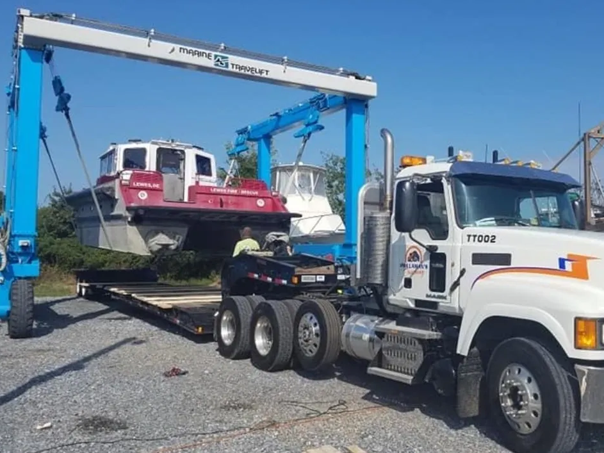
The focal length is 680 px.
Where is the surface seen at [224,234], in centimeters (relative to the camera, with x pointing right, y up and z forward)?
(-162, -17, 1442)

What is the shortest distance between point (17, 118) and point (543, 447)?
393 inches

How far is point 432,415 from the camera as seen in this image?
6.72 m

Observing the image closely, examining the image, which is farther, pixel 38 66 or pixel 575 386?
pixel 38 66

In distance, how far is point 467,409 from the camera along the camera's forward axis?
19.1ft

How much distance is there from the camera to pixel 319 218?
16.5m

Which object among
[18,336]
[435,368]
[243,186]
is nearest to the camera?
[435,368]

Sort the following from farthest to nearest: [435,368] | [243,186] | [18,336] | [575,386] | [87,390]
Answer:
[243,186]
[18,336]
[87,390]
[435,368]
[575,386]

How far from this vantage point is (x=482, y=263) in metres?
6.09

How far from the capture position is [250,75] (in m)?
12.7

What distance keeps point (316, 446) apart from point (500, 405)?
1563 mm

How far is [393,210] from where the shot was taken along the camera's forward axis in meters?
6.93

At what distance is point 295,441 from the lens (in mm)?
5791

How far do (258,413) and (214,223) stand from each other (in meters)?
6.92

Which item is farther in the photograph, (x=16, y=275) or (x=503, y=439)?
(x=16, y=275)

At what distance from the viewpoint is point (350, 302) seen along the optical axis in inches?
333

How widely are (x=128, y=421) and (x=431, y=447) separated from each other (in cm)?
278

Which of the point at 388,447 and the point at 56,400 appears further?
the point at 56,400

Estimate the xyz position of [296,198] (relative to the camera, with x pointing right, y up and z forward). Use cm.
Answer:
(-15, 74, 1792)

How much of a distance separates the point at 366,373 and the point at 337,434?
2858 mm

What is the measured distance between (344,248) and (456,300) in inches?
188

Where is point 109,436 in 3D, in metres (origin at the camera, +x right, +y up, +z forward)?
(-1.64, -1.79, 5.94)

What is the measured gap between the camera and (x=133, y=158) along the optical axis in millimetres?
14193
